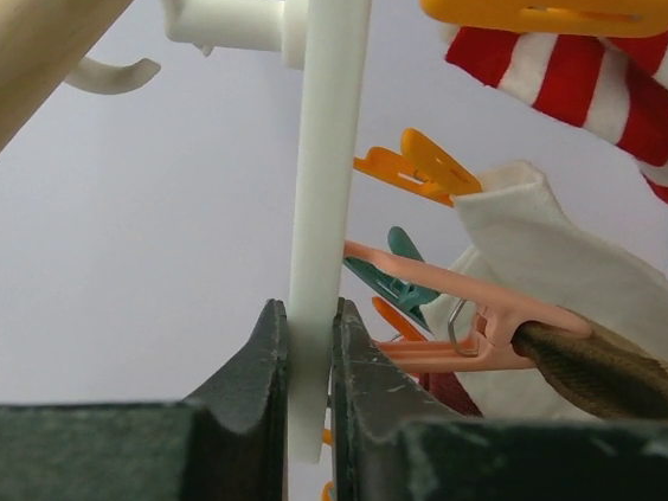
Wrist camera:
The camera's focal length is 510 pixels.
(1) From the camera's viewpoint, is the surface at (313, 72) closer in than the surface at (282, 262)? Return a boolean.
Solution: True
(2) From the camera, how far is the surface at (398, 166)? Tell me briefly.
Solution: It's roughly 22.5 cm from the lens.
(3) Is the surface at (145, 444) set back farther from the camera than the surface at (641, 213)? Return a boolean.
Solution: False
